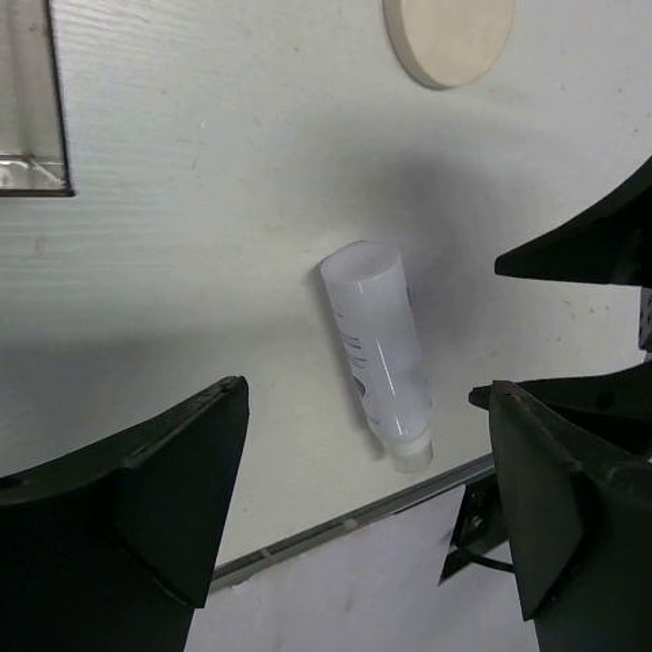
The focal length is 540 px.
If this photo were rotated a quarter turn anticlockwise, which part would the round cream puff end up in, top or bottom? top
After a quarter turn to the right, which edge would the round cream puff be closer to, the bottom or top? bottom
